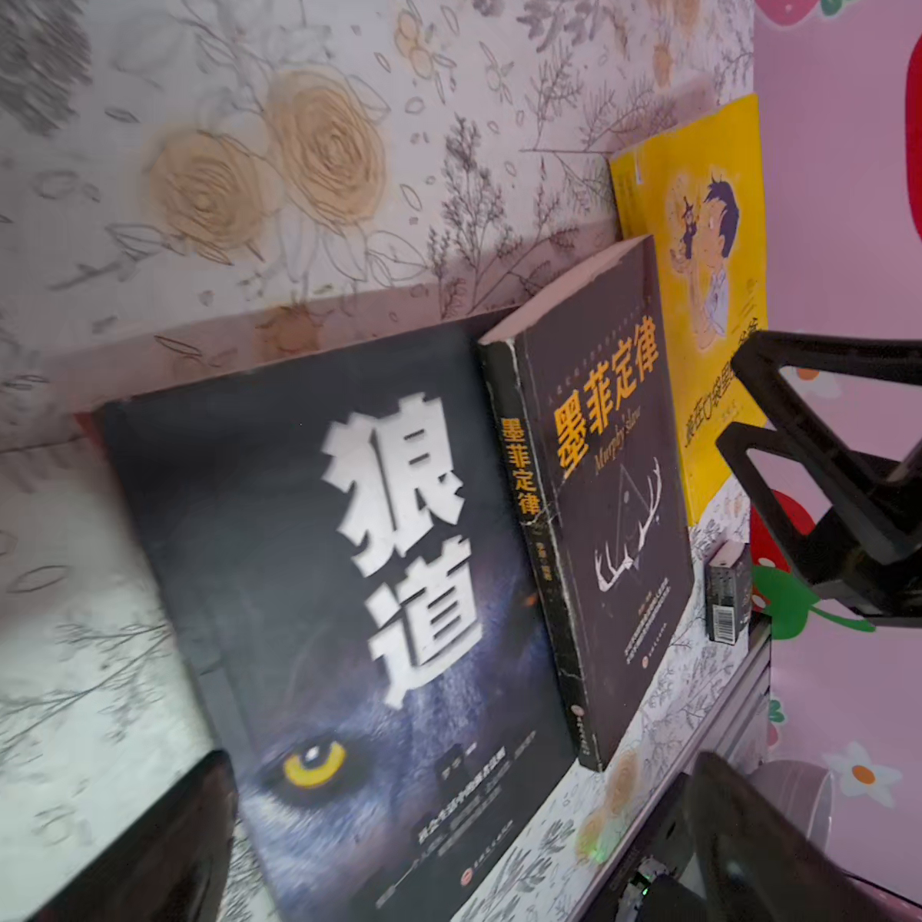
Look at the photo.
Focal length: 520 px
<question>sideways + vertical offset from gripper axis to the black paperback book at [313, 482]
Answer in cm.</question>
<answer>You'd move 4.4 centimetres left and 2.1 centimetres up.</answer>
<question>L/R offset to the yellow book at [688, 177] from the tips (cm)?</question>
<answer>It comes to 12.1 centimetres right.</answer>
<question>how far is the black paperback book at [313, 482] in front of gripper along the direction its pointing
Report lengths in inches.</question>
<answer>Roughly 2.7 inches ahead of the tips.</answer>
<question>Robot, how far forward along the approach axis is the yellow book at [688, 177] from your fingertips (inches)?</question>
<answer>Around 10.2 inches forward.</answer>
